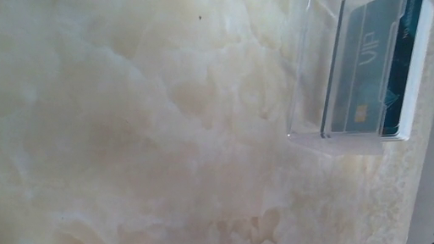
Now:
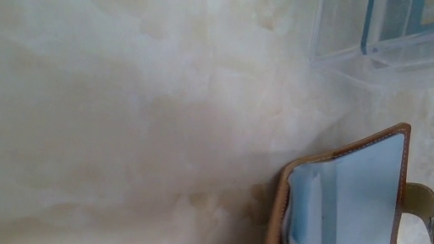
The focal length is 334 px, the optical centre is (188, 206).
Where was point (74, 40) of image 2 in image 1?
[171, 132]
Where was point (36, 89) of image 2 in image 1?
[152, 159]
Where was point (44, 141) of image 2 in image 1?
[152, 188]
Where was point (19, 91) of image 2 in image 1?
[145, 160]
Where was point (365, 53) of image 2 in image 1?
[323, 137]
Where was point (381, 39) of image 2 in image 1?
[332, 130]
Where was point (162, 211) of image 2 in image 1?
[202, 232]
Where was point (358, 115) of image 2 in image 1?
[318, 170]
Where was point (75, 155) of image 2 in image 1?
[164, 196]
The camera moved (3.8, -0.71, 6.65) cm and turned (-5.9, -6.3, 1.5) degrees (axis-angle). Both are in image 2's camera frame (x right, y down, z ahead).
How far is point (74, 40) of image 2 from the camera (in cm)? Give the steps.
Same point in image 1: (171, 132)
Lens distortion: small
Without the rotation = (171, 132) rotated by (5.9, 6.3, -1.5) degrees = (205, 95)
Shift in x = 205 − 74 = 131 px
Pixels from centre = 205 − 188 = 17 px
Depth = (focal length × move right − pixels from centre × move ahead) / shift = (334 × 3.8 − 17 × 6.65) / 131 = (1269.2 − 113.05) / 131 = 1156.15 / 131 = 8.8 cm
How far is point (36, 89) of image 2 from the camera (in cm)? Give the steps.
Same point in image 1: (152, 159)
Lens distortion: small
Without the rotation = (152, 159) rotated by (5.9, 6.3, -1.5) degrees = (187, 124)
Shift in x = 187 − 36 = 151 px
Pixels from centre = 187 − 188 = -1 px
Depth = (focal length × move right − pixels from centre × move ahead) / shift = (334 × 3.8 − (-1) × 6.65) / 151 = (1269.2 − (-6.65)) / 151 = 1275.85 / 151 = 8.4 cm
